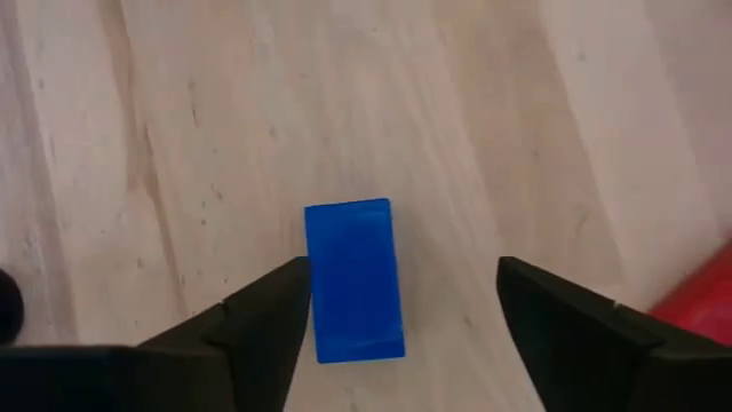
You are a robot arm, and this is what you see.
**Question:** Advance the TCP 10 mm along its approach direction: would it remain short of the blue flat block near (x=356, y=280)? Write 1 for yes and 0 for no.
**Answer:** 1

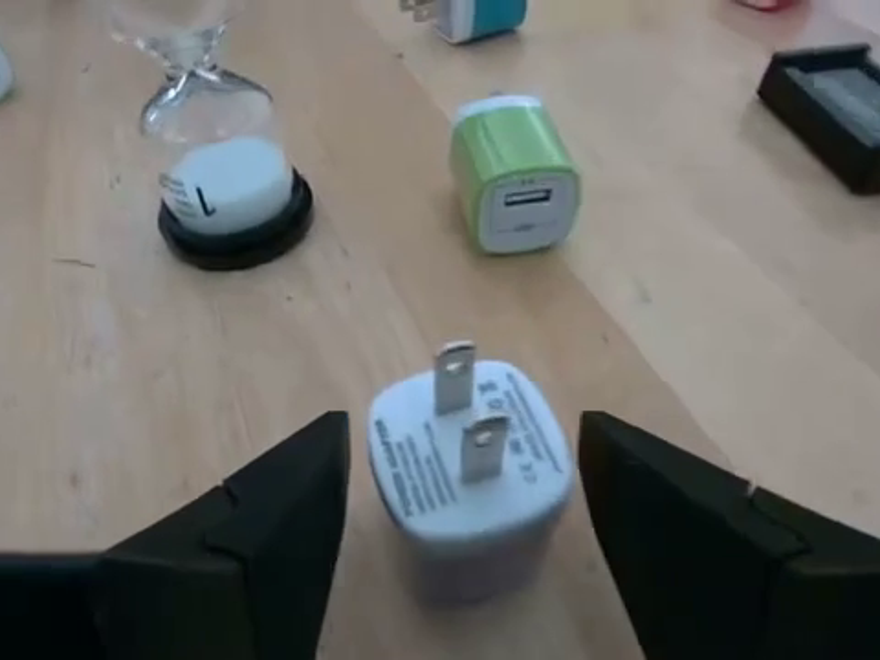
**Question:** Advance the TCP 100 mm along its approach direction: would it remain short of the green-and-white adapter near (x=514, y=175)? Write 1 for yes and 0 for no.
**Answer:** 0

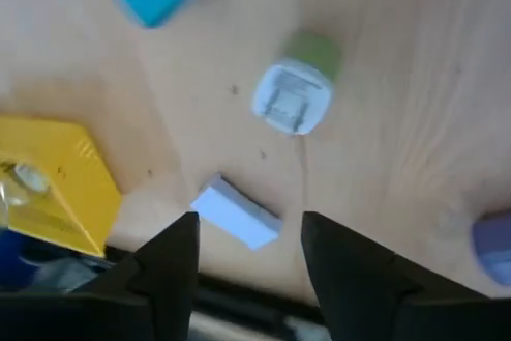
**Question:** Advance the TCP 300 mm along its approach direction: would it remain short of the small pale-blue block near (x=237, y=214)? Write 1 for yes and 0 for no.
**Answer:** 0

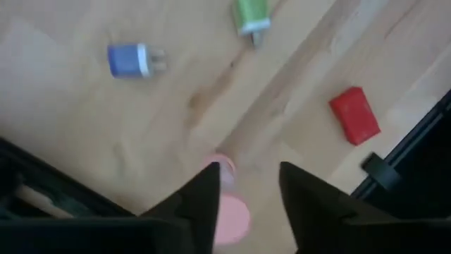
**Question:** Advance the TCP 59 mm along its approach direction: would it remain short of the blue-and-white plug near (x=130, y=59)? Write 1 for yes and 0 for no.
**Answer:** 1

